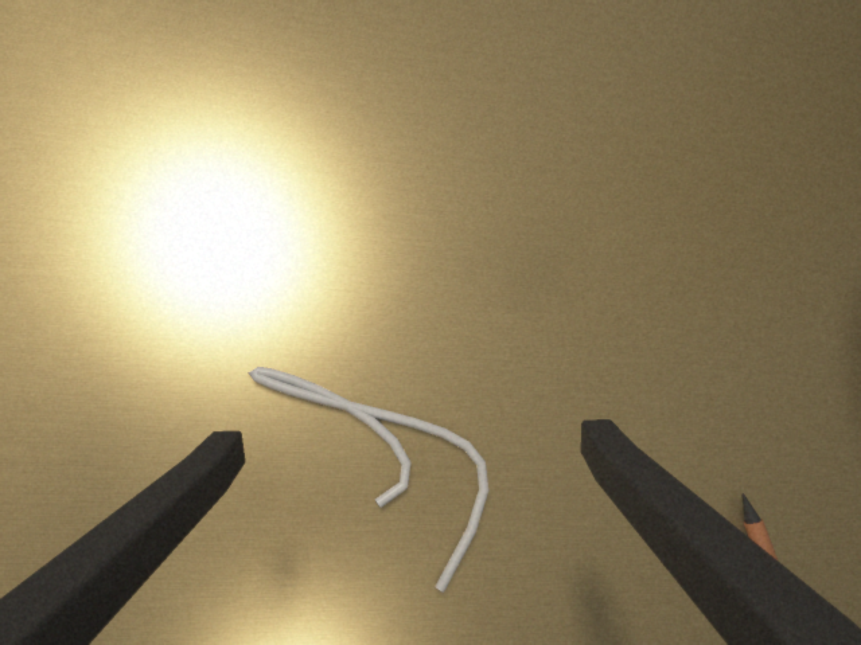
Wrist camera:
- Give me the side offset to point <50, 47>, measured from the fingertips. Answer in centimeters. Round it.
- 18 cm to the left
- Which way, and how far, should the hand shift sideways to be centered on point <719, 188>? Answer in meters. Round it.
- 0.18 m to the right
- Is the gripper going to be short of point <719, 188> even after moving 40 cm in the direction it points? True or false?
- false
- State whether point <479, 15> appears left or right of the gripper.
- right
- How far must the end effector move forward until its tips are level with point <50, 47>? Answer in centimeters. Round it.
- 14 cm
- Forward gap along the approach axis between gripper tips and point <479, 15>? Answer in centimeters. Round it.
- 21 cm
